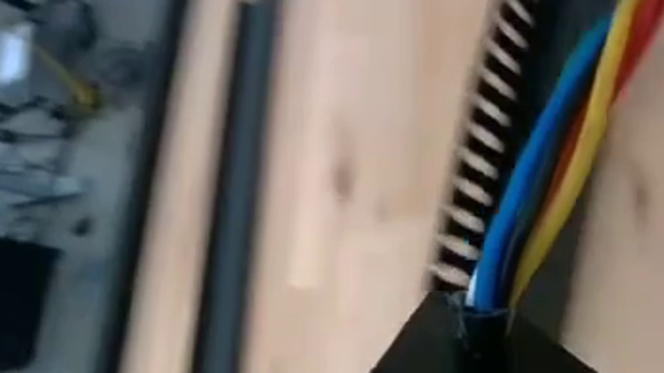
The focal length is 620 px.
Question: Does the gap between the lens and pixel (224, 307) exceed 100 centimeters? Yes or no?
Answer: No.

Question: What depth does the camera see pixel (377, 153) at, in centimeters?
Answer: 39.6 centimeters.

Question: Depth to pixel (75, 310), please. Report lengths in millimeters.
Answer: 2394 millimeters.

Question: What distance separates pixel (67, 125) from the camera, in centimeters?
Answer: 287.4 centimeters.

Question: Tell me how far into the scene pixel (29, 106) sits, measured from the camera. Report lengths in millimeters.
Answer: 2983 millimeters.

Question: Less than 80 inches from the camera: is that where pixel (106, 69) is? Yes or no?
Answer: No.

